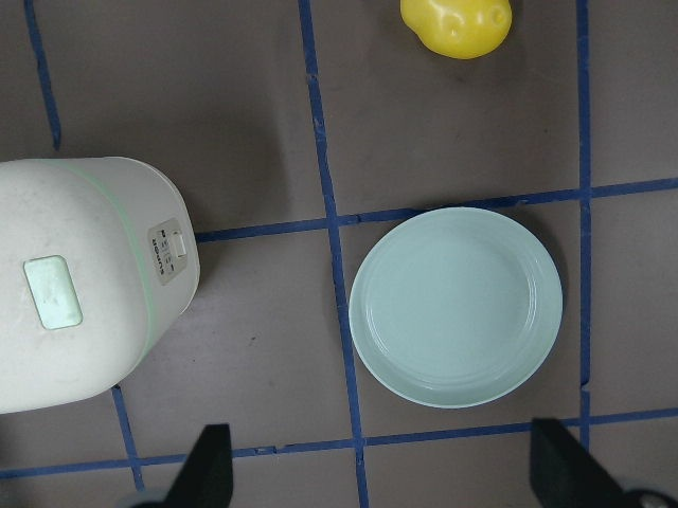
Determine the axial distance between the fingertips and the round pale green plastic plate at (456, 309). Report lengths in cm. A rough figure will do. Return JSON.

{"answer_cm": 32}

I need to center on the round pale green plastic plate at (456, 309). Shift left or right? Return JSON.

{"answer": "right"}

